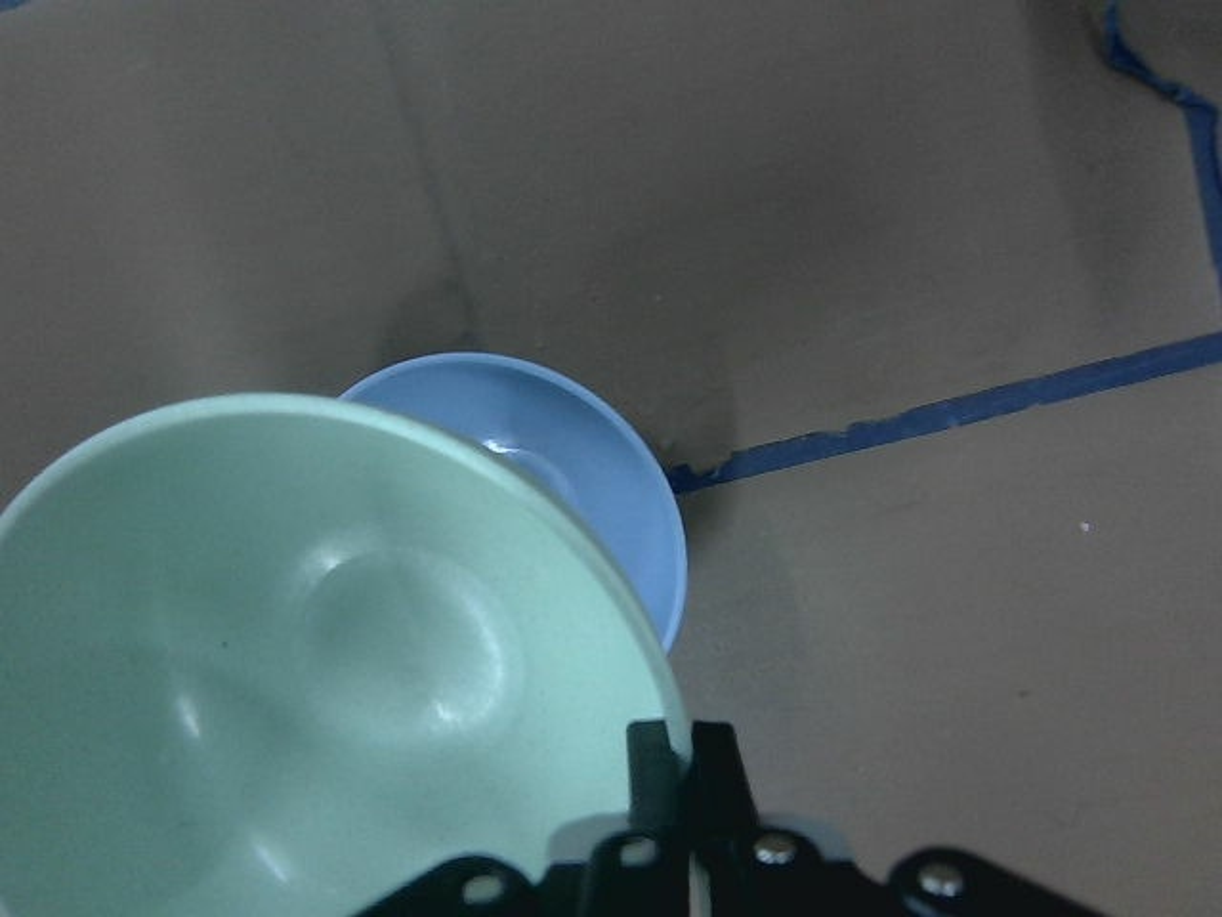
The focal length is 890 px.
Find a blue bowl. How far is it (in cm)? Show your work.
Location: (520, 409)
Edge pixels: (419, 357), (685, 565)
Apparent size = √((685 − 419)² + (565 − 357)²) = 338 px
Actual size ≈ 11.2 cm
Distance = focal length × actual size ÷ apparent size = 890 × 11.2 ÷ 338 = 29.5 cm
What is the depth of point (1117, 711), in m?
0.317
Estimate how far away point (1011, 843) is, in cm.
33.2
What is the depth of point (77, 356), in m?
0.338
